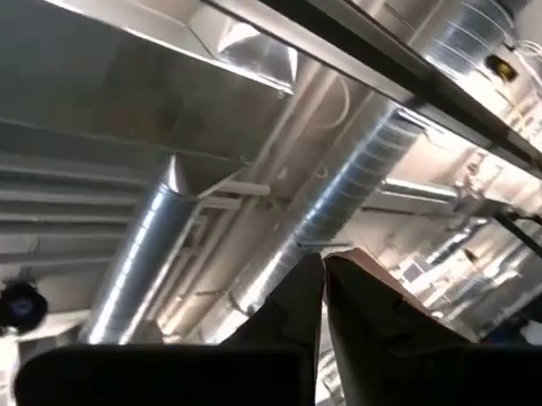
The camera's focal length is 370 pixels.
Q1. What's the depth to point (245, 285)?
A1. Approx. 3.39 metres

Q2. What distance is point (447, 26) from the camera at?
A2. Approx. 2.24 metres

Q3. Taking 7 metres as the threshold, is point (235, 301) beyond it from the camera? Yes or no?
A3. No

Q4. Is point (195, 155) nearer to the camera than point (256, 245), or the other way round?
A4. Point (195, 155)

